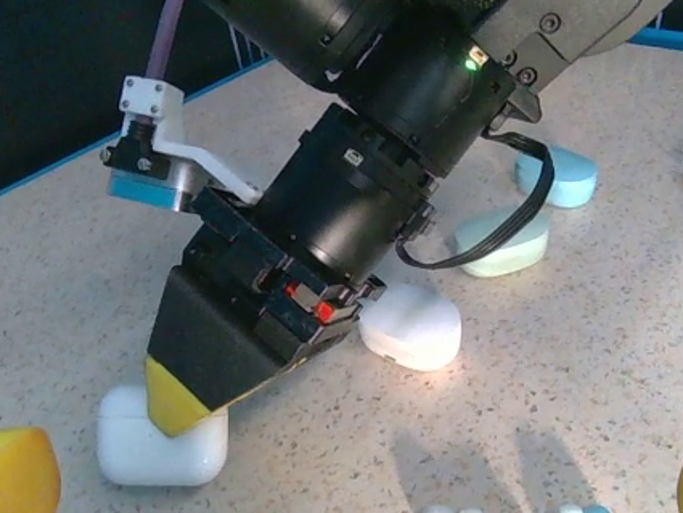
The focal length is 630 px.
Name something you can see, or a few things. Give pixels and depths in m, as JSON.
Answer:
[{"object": "rounded white charging case", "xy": [164, 441], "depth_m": 0.273}]

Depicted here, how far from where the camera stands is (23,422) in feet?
1.126

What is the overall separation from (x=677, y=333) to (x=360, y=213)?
206mm

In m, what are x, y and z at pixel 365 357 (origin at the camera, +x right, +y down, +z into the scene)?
(0.013, 0.056, 0.347)

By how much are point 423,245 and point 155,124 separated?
0.211m

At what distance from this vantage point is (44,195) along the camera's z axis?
21.18 inches

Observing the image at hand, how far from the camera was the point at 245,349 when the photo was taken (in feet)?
0.777

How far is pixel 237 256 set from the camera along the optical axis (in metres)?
0.228

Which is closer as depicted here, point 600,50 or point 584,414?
point 600,50

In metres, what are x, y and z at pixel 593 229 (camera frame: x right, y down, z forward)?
(0.167, -0.018, 0.410)

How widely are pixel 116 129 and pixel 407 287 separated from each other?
0.437m

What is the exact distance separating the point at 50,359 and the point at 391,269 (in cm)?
21.4

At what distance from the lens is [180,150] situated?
263 millimetres

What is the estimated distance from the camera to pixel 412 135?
0.228 meters

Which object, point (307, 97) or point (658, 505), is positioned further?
point (307, 97)

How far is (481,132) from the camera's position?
9.90 inches

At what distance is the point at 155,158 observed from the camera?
266 mm

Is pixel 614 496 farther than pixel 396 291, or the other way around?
pixel 396 291
